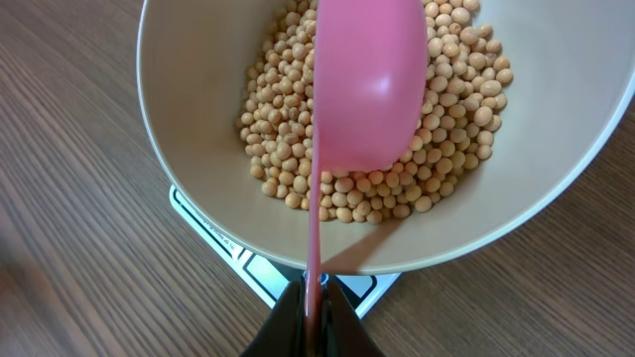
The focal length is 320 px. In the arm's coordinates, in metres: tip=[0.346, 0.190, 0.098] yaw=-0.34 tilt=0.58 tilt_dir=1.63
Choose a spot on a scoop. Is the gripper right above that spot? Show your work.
Scoop: at (371, 44)
Going straight down, the gripper lands at: (358, 250)
Offset right in the picture ≈ 0.018 m
Offset up in the picture ≈ 0.073 m
Picture right, in the arm's axes = (cos(yaw), sin(yaw)) = (cos(-0.34), sin(-0.34)) = (0.943, -0.333)
Picture up, in the arm's axes = (-sin(yaw), cos(yaw)) = (0.333, 0.943)
Move = offset right × picture right + offset up × picture up = 0.018 × (0.943, -0.333) + 0.073 × (0.333, 0.943) = (0.041, 0.063) m
Target = tip + move = (0.346, 0.190) + (0.041, 0.063) = (0.387, 0.253) m
Length of the move = √(0.041² + 0.063²) = 0.075 m
Lined up (within 0.02 m)? 0.075 ≥ 0.02, so no
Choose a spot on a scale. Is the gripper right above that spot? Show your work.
Scale: at (268, 277)
Going straight down, the gripper lands at: (358, 250)
Offset right in the picture ≈ -0.055 m
Offset up in the picture ≈ -0.016 m
Picture right, in the arm's axes = (cos(yaw), sin(yaw)) = (cos(-0.34), sin(-0.34)) = (0.943, -0.333)
Picture up, in the arm's axes = (-sin(yaw), cos(yaw)) = (0.333, 0.943)
Move = offset right × picture right + offset up × picture up = -0.055 × (0.943, -0.333) + (-0.016) × (0.333, 0.943) = (-0.057, 0.003) m
Target = tip + move = (0.346, 0.190) + (-0.057, 0.003) = (0.289, 0.193) m
Length of the move = √((-0.057)² + 0.003²) = 0.057 m
Lined up (within 0.02 m)? 0.057 ≥ 0.02, so no
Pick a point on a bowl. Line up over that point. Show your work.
Bowl: at (566, 38)
Going straight down, the gripper lands at: (358, 250)
Offset right in the picture ≈ 0.082 m
Offset up in the picture ≈ 0.084 m
Picture right, in the arm's axes = (cos(yaw), sin(yaw)) = (cos(-0.34), sin(-0.34)) = (0.943, -0.333)
Picture up, in the arm's axes = (-sin(yaw), cos(yaw)) = (0.333, 0.943)
Move = offset right × picture right + offset up × picture up = 0.082 × (0.943, -0.333) + 0.084 × (0.333, 0.943) = (0.105, 0.052) m
Target = tip + move = (0.346, 0.190) + (0.105, 0.052) = (0.451, 0.242) m
Length of the move = √(0.105² + 0.052²) = 0.117 m
Lined up before the move (within 0.02 m)? 0.117 ≥ 0.02, so no
